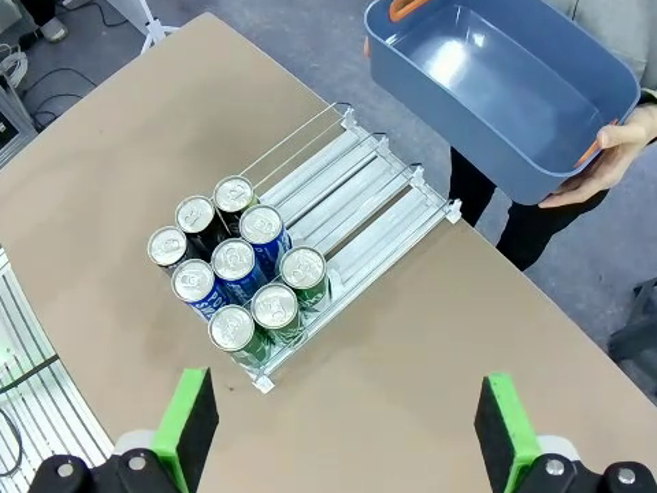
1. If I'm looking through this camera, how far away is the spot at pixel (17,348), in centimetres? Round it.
81 centimetres
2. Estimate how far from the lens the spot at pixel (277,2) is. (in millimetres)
2086 millimetres
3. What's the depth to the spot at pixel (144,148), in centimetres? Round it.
80 centimetres
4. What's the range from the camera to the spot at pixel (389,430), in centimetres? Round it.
61 centimetres
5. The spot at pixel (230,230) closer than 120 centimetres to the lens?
Yes
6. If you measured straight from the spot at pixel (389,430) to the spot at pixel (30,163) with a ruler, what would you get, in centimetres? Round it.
78 centimetres
